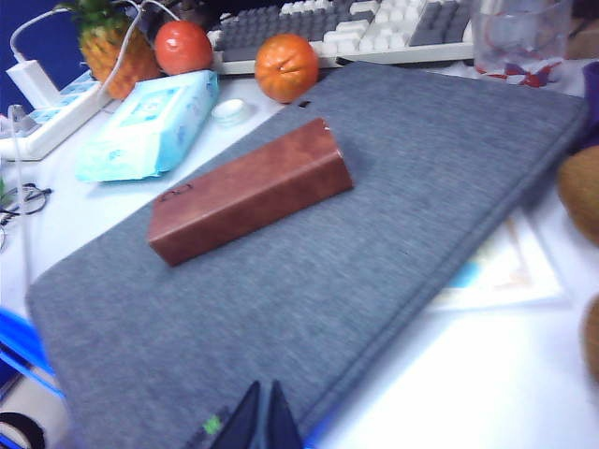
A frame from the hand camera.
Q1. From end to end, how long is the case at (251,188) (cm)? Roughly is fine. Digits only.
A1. 16

